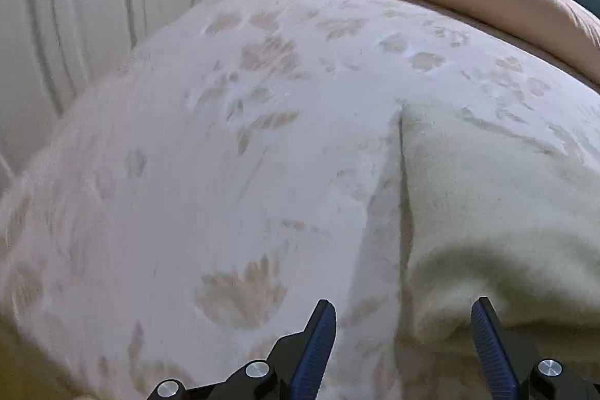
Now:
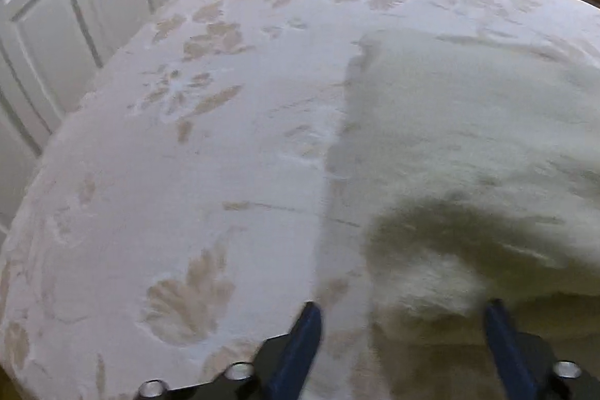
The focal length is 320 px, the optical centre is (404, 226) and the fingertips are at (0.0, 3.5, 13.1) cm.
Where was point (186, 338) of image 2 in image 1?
[238, 323]
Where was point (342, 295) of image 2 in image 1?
[372, 312]
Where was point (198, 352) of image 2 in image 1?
[246, 337]
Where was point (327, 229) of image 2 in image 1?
[366, 260]
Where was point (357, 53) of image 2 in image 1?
[397, 110]
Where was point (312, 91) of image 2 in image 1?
[359, 137]
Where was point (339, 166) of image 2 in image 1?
[379, 212]
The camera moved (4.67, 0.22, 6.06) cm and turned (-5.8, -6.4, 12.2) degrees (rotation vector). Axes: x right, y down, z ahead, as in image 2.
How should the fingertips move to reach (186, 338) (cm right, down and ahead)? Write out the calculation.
Match in image 1: (238, 323)
Lens distortion: too large to triangulate
Depth by eye ≈ 14.0 cm
Right of the camera ≈ -12.2 cm
Down from the camera ≈ 6.2 cm
Offset = (right, down, depth) - fingertips = (-12.2, 6.2, 14.0) - (0.0, 3.5, 13.1) = (-12.2, 2.7, 0.9) cm
Between the fingers? no
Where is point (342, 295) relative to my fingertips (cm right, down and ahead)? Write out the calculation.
Match in image 1: (372, 312)
Lens distortion: small
With the camera's turn undone = (372, 312) rotated by (5.8, 6.4, -12.2) degrees = (423, 279)
Shift in x = 423 - 342 = 81 px
Pixels from centre = 423 - 404 = 19 px
Depth = (focal length * move right - pixels from centre * move ahead) / shift = (320 * 4.67 - 19 * 6.06) / 81 = (1494.4 - 115.14) / 81 = 1379.26 / 81 = 17.0 cm
Right of the camera ≈ -3.4 cm
Down from the camera ≈ 3.8 cm
Offset = (right, down, depth) - fingertips = (-3.4, 3.8, 17.0) - (0.0, 3.5, 13.1) = (-3.4, 0.3, 3.9) cm
Between the fingers? no
